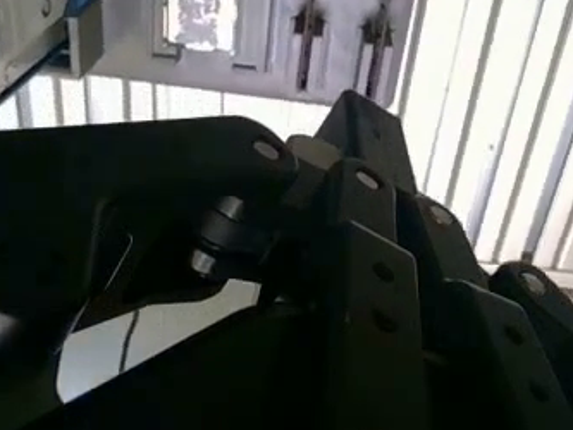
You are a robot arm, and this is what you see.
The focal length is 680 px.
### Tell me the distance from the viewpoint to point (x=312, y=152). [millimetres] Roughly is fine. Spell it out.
One hundred twenty-nine millimetres.

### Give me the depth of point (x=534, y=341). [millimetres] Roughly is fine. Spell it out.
Ninety-two millimetres.

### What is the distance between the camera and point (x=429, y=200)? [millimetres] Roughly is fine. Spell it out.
One hundred twenty-seven millimetres.

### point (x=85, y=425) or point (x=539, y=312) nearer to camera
Point (x=85, y=425).

